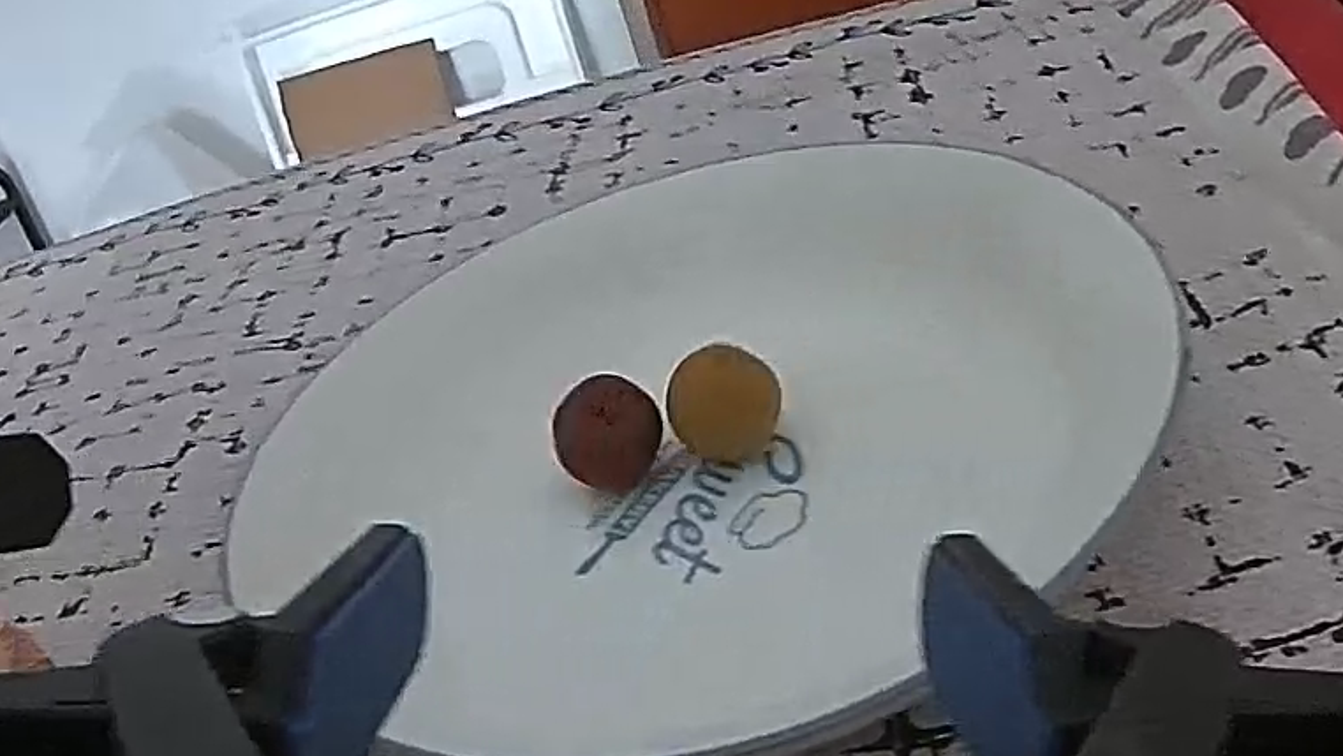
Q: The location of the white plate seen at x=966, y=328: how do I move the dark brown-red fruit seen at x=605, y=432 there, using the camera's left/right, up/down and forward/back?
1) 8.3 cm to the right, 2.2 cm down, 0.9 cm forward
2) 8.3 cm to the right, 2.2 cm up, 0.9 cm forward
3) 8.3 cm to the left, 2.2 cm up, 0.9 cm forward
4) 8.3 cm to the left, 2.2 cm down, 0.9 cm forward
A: 2) 8.3 cm to the right, 2.2 cm up, 0.9 cm forward
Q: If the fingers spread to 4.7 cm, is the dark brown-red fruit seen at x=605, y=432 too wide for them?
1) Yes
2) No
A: 2) No
